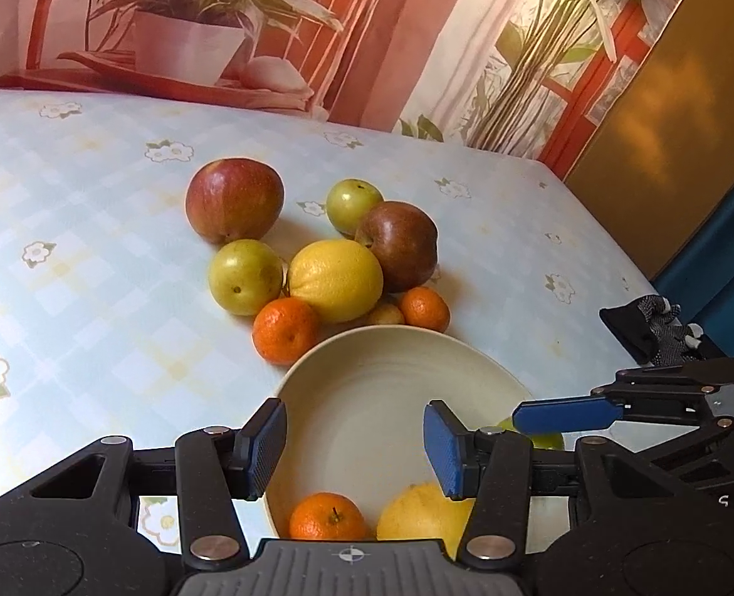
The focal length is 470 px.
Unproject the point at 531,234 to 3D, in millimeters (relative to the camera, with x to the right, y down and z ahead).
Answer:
(193, -74, 522)

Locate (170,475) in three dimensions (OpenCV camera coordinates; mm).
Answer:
(-41, 37, 87)

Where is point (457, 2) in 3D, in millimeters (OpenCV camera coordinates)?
(125, -399, 537)

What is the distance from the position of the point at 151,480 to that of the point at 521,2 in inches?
28.06

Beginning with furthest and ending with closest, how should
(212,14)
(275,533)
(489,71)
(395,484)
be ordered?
(489,71), (212,14), (395,484), (275,533)

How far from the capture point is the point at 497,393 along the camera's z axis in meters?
0.307

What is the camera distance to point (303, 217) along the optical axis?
38.2 centimetres

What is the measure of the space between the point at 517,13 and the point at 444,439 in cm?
66.6

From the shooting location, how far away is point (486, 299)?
40.3 centimetres

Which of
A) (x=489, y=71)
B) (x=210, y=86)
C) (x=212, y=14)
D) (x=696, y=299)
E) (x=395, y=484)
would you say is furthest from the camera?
(x=696, y=299)

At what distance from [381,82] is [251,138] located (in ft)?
0.873

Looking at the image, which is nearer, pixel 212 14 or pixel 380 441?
pixel 380 441

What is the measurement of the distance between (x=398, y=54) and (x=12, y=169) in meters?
0.501

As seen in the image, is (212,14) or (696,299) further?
(696,299)

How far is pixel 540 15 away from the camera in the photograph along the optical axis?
572mm

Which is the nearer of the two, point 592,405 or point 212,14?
point 592,405

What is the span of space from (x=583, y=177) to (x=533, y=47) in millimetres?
313

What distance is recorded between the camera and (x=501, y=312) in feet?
1.307

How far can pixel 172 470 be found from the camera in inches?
3.43

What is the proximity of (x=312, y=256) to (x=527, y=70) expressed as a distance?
0.569 metres

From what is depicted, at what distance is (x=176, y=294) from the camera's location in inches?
11.09

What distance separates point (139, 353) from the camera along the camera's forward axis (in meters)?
0.244

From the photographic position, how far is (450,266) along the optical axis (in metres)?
0.414
